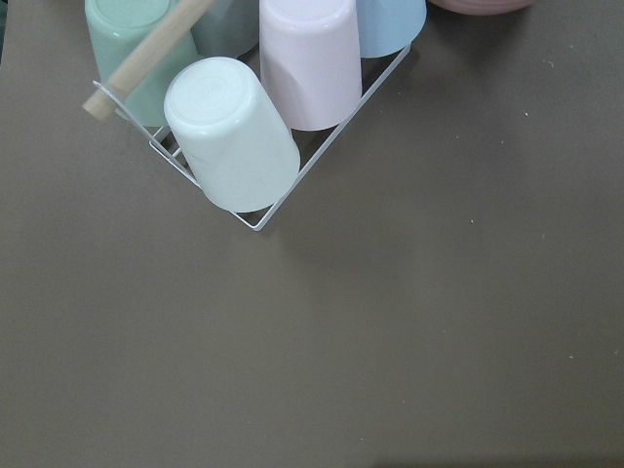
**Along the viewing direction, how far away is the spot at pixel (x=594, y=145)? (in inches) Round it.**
around 16 inches

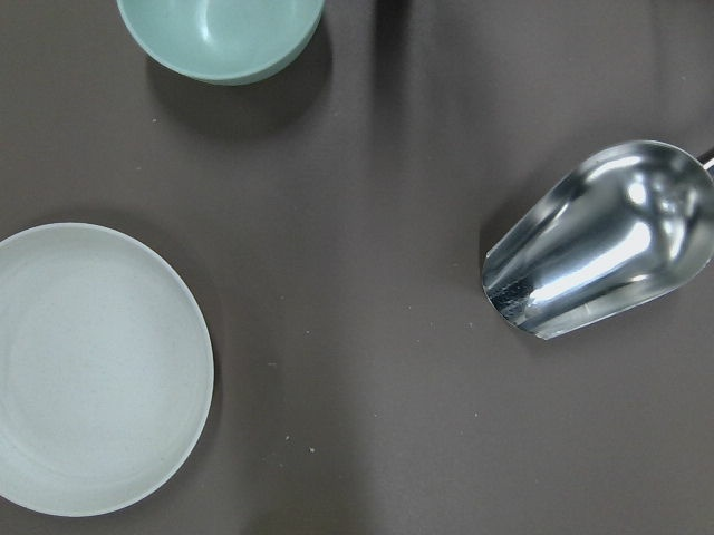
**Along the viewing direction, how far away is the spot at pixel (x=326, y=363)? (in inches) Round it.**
around 14 inches

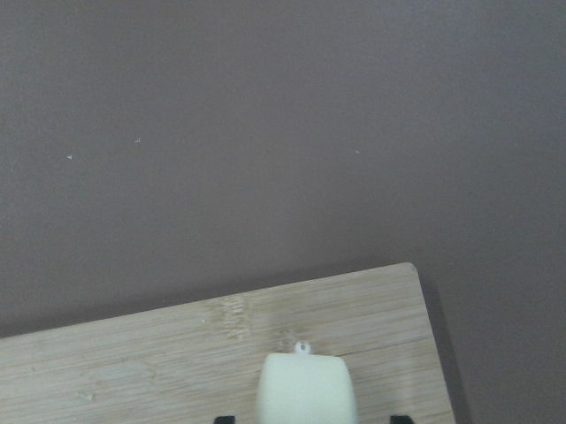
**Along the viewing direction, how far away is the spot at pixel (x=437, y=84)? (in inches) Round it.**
around 9 inches

